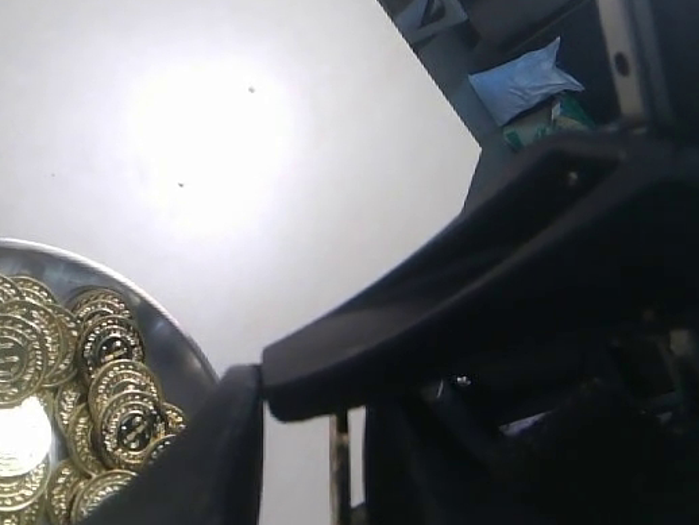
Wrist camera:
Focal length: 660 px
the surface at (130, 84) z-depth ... 0.38 m
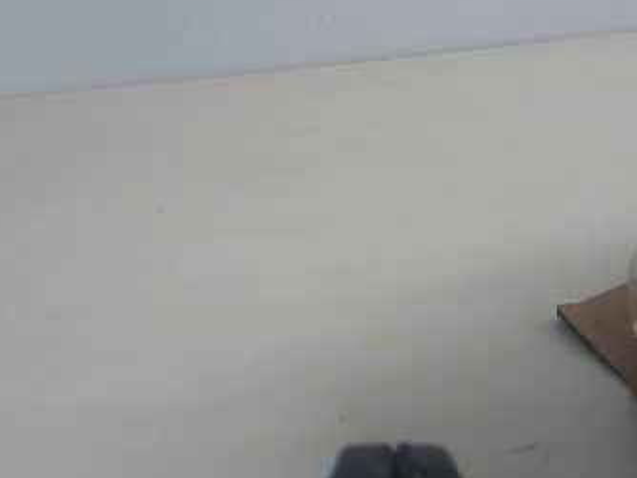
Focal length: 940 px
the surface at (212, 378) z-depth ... 0.39 m
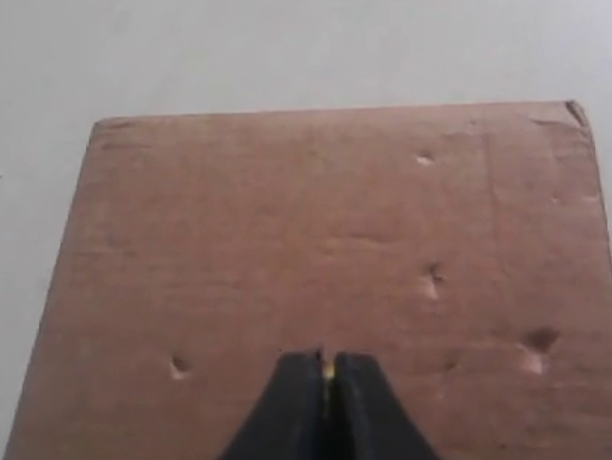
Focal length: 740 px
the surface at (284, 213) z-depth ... 0.18 m
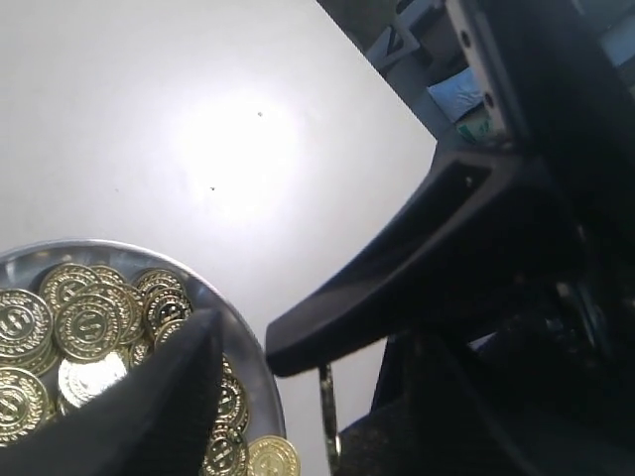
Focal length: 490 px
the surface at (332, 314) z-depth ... 0.13 m
